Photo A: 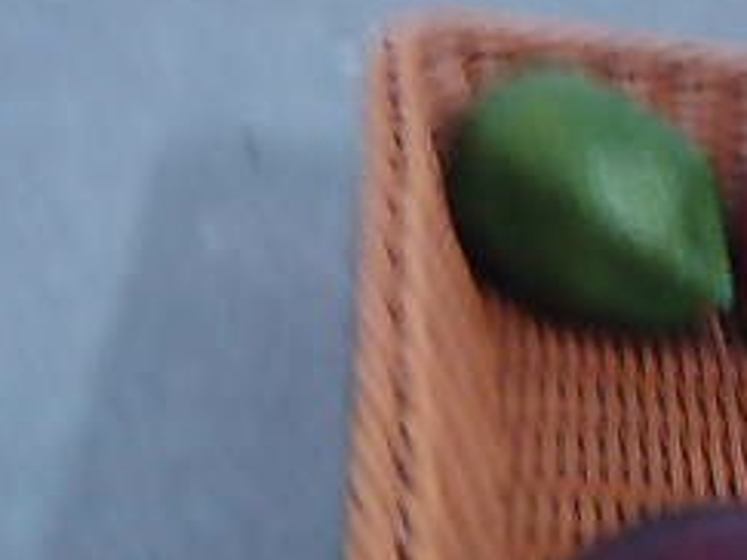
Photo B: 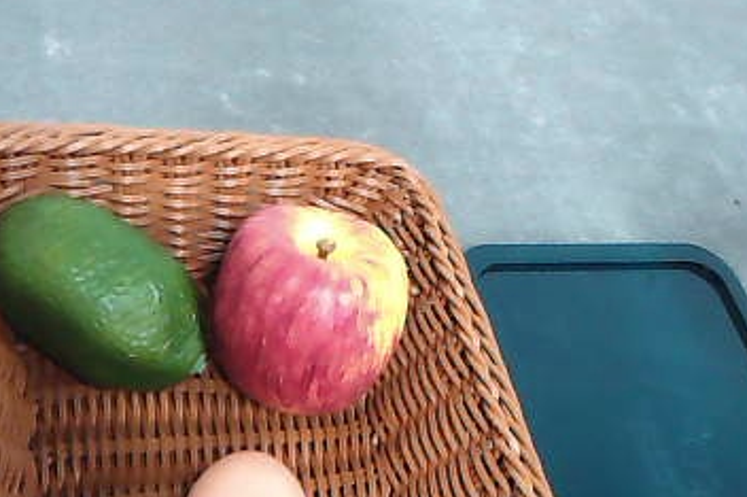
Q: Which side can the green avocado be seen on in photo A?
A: Right.
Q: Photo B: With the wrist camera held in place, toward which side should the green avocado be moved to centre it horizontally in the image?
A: Right.
